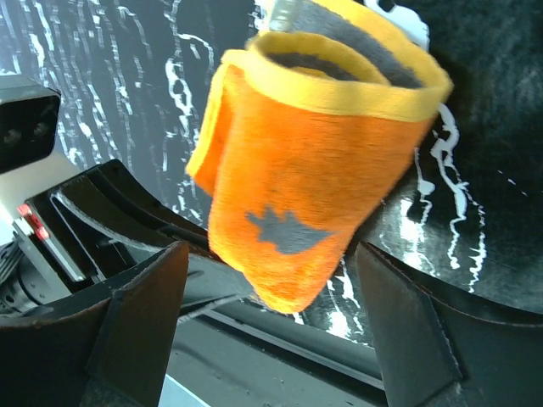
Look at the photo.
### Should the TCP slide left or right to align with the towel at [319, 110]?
right

